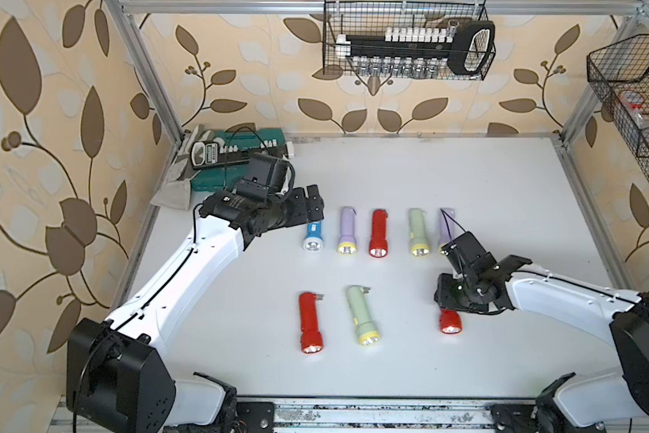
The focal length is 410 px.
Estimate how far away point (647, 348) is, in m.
0.439
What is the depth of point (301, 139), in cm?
122.4
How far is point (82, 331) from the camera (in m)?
0.424
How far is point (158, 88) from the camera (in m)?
1.115
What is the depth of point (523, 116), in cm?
120.4
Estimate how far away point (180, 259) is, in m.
0.497
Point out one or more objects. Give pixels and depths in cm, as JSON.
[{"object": "red flashlight", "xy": [312, 340], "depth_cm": 83.4}, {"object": "purple flashlight back row", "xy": [346, 246], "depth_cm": 96.4}, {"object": "red flashlight back row", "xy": [378, 247], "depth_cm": 96.4}, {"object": "red item in basket", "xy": [633, 102], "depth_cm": 81.6}, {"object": "folded paper manual", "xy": [176, 193], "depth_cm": 109.3}, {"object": "socket set in basket", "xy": [467, 47], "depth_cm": 84.8}]
